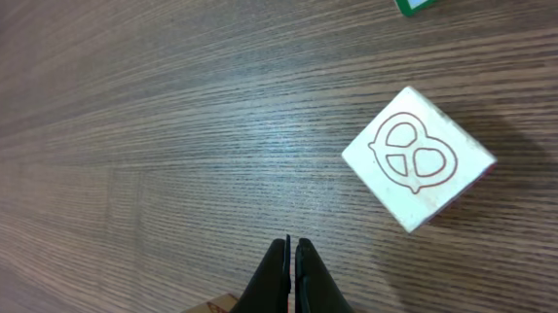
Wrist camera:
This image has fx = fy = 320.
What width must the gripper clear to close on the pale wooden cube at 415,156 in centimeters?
It's about 3.0cm across.
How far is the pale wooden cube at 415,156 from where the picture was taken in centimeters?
Roughly 8.7cm from the viewpoint.
